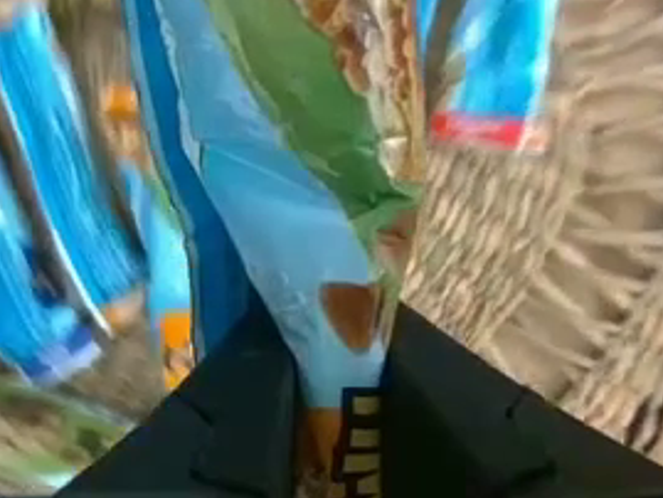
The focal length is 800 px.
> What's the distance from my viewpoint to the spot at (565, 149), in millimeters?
about 282 millimeters
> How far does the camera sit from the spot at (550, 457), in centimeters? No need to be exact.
about 7 centimeters
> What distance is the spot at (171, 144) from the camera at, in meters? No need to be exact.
about 0.09 meters
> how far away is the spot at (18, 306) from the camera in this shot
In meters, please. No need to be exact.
about 0.28 meters
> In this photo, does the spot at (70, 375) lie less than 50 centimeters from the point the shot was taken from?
yes
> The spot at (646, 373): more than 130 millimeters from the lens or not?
yes
